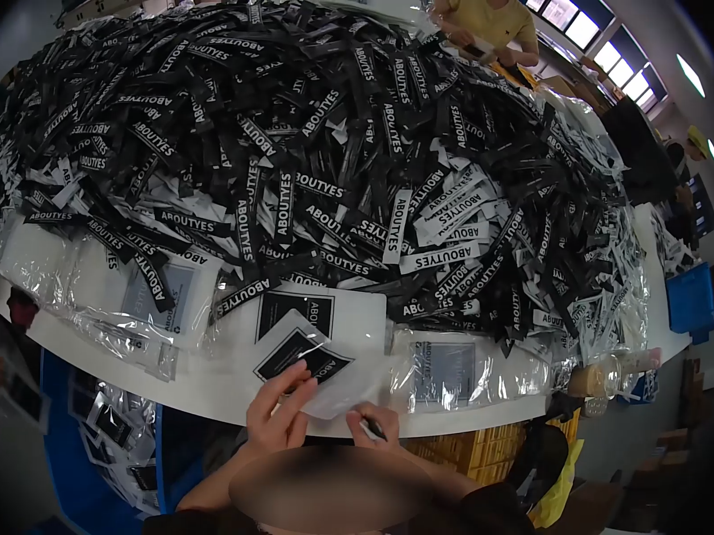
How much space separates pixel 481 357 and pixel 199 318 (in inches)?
15.56

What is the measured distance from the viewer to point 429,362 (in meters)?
0.360

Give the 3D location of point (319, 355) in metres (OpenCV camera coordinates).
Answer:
(-0.047, 0.111, 0.330)

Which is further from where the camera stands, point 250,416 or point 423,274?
point 423,274

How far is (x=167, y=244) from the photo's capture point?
29.6 cm

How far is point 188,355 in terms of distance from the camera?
31.2 cm

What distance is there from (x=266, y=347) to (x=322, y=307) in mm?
95

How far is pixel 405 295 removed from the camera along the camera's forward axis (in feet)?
1.227

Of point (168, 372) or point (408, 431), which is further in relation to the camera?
point (408, 431)

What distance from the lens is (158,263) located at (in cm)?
28.6

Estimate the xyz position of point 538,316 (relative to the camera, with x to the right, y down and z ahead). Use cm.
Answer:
(29.1, 7.8, 36.1)

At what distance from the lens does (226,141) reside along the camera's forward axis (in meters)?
0.298

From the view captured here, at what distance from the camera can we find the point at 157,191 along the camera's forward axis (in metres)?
0.297

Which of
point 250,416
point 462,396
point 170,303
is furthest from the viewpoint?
point 462,396

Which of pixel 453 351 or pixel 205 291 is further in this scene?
pixel 453 351

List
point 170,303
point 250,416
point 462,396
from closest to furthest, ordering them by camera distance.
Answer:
1. point 250,416
2. point 170,303
3. point 462,396

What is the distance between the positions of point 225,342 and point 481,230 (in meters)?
0.402

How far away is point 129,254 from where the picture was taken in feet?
0.879

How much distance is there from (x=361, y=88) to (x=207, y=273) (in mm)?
341

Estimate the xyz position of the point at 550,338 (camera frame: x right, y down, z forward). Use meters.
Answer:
(0.339, 0.123, 0.377)

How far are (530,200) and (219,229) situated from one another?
0.456 m

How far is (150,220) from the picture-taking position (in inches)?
11.67

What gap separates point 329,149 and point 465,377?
0.385 metres
